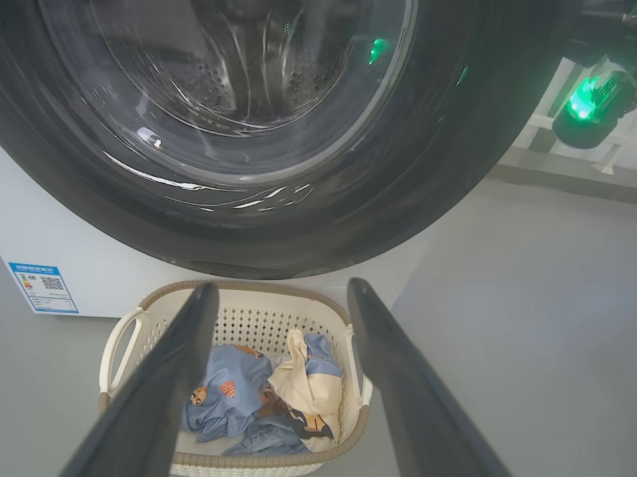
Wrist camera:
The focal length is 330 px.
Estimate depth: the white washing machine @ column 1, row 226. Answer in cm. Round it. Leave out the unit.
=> 36
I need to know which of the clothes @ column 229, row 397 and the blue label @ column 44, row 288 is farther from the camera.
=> blue label
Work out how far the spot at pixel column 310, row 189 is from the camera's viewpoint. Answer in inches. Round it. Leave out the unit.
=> 14
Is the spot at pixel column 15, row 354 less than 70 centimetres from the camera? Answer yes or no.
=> yes
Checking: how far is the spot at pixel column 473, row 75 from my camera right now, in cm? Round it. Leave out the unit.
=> 28
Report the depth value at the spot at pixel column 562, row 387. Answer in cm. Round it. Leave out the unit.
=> 61
